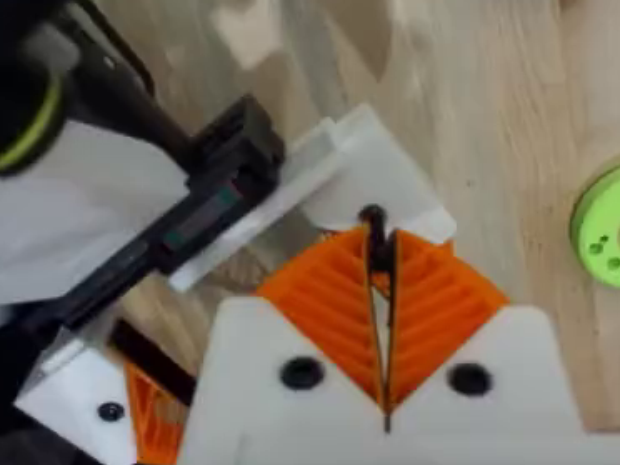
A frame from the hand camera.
1. How far do you reckon the spot at (215, 27) is from the spot at (209, 435) (centimeters)?
about 28.2 cm
2. 71 cm: is the spot at (215, 27) farther than that from the camera? True or false?
false
3. how far away is the spot at (350, 410) from the camera in this shot
[centimeters]
about 13.0 cm
4. How far into the scene is the spot at (459, 275), counting from the camera (centimeters)?
about 17.0 cm
5. Depth estimate for the spot at (209, 435), please. [centimeters]
about 12.7 cm
